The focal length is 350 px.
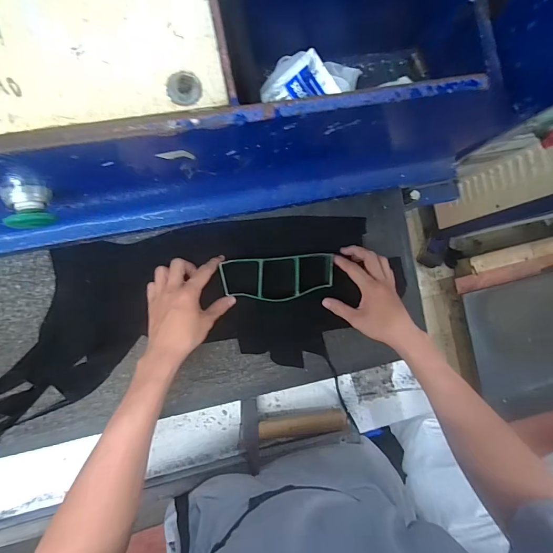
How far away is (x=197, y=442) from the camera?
544mm

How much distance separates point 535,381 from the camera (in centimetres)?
159.9

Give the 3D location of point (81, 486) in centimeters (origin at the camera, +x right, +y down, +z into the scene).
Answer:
(-19.8, 21.3, 35.5)

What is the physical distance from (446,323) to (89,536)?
1685 mm

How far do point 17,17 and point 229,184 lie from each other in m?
0.23

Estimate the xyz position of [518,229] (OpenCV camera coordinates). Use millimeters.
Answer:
(1263, -243, 1825)

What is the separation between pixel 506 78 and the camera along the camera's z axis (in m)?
0.39

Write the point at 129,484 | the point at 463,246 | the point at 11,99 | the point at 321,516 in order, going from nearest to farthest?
the point at 11,99
the point at 321,516
the point at 129,484
the point at 463,246

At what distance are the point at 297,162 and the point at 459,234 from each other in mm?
1329

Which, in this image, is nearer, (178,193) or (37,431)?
(178,193)

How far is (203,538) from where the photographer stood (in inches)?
17.09

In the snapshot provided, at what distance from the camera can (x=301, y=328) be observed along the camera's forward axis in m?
0.55

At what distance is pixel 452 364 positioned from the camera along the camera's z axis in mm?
1720

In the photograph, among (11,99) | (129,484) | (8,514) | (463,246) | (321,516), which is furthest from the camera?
(463,246)

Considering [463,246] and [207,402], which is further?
[463,246]

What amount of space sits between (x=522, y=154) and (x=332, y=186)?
0.96m

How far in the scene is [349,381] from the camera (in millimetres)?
589

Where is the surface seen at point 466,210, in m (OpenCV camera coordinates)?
(0.740, -0.258, 1.366)

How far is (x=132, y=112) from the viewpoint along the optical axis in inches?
9.41

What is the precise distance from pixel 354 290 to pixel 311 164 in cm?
19.2

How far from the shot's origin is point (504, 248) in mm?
1713

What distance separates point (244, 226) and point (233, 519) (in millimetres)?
389
